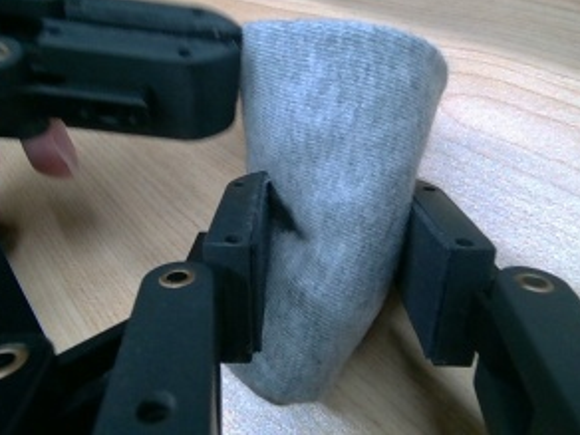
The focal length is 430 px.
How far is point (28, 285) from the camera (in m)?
0.16
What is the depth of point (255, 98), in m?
0.09
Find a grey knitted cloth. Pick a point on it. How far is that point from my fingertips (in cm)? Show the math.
Where the fingertips would meet: at (329, 229), depth: about 11.2 cm
Grey knitted cloth: at (344, 78), depth: about 7.7 cm
Ahead = object depth - fingertip depth = 7.7 - 11.2 = -3.5 cm
Right of the fingertips: about 0.0 cm
Down from the fingertips: about -3.0 cm
Distance = sqrt(ahead^2 + right^2 + down^2) = sqrt((-3.5)^2 + 0.0^2 + (-3.0)^2) = 4.6 cm
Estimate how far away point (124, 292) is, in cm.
14.3
